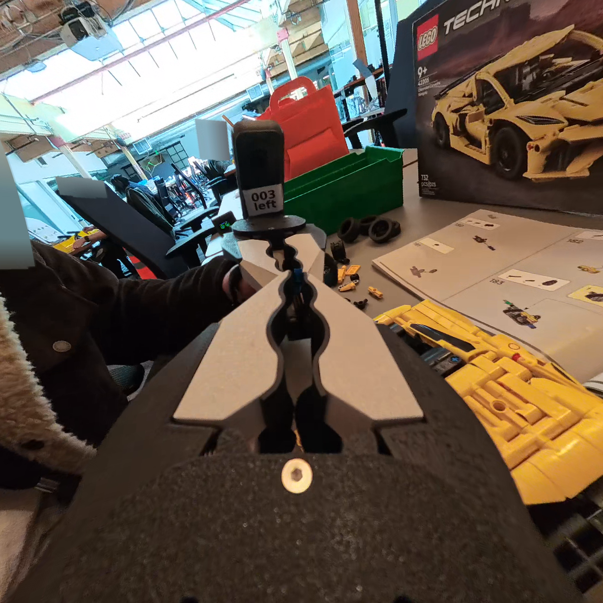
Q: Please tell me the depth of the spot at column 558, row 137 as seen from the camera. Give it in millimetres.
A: 294
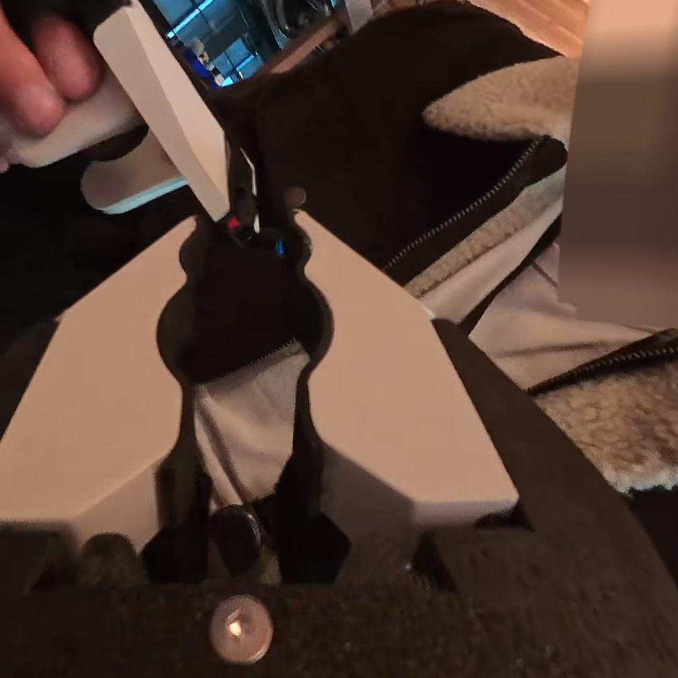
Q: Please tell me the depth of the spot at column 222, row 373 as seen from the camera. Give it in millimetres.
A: 312
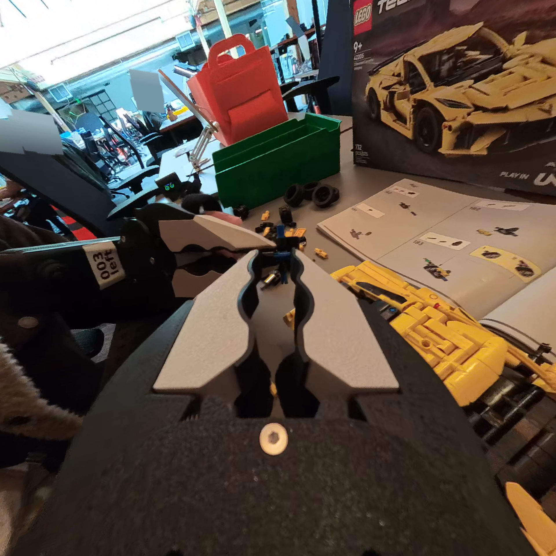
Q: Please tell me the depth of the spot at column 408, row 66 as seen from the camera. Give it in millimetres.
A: 353
